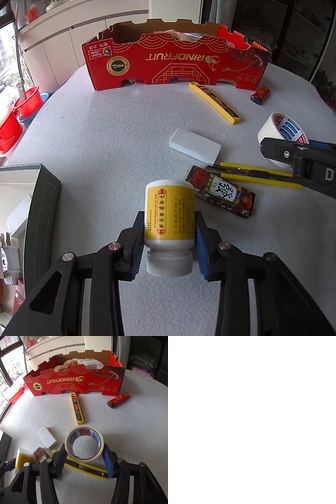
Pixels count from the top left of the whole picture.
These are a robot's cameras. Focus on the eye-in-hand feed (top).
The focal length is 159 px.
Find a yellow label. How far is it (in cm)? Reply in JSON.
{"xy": [170, 207], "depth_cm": 9.5}
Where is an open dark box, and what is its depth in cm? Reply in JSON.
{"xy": [40, 207], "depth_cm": 10.1}
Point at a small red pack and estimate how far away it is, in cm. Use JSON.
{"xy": [222, 194], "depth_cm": 12.8}
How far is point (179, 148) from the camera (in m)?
0.16
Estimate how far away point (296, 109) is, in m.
0.23
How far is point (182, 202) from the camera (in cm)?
9.8
